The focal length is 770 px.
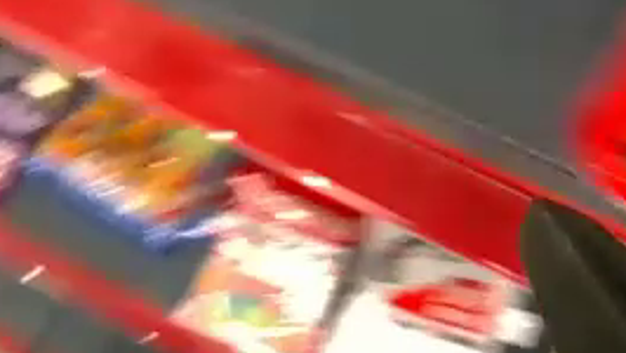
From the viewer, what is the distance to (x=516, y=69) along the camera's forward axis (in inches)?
12.10

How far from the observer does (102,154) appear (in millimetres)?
705

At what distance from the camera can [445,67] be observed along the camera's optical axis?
0.305m

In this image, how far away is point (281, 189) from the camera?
69.7cm

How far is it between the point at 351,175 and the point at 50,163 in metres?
0.468

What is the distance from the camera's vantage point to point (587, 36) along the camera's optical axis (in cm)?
31.8

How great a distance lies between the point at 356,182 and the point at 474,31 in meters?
0.071

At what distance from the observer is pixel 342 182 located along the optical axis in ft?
1.015

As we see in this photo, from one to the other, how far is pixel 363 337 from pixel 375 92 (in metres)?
0.399

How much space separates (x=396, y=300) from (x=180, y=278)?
0.618ft

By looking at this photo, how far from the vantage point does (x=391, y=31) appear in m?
0.311

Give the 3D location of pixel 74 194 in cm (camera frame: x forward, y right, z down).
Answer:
(69.3, -22.2, 1.6)

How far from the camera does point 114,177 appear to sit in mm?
697

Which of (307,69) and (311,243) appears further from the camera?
(311,243)

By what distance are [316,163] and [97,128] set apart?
1.503ft

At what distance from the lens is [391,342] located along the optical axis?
66.0 centimetres

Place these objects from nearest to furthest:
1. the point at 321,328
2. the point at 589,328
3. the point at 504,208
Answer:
the point at 589,328 < the point at 504,208 < the point at 321,328

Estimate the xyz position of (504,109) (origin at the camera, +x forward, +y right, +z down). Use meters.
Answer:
(0.298, 0.066, -0.023)

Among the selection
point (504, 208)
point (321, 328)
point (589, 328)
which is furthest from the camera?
point (321, 328)

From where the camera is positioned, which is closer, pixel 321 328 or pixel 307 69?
pixel 307 69

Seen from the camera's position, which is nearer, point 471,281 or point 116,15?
point 116,15

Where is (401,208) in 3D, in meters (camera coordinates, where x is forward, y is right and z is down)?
(0.306, 0.032, 0.013)

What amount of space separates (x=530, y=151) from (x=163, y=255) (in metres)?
0.459
